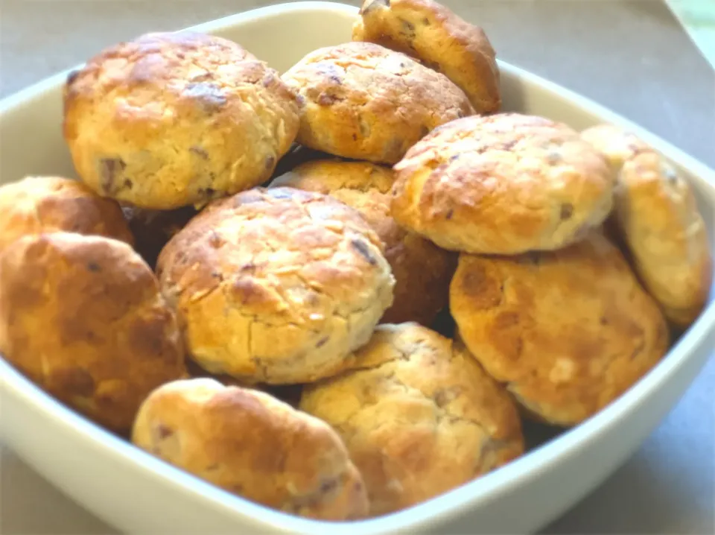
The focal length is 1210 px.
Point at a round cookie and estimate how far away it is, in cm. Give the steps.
Pixel: (275, 284)
Edge pixels: (161, 286), (392, 282)
Size in pixels = sqrt((392 - 161)**2 + (286 - 282)**2) = 231 px
Actual size ~ 6.3 cm
Depth = focal length * actual size / size in pixels = 1210 * 6.3 / 231 = 33.0 cm
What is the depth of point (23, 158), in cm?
40.1
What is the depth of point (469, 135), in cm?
35.6
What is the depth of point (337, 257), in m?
0.337
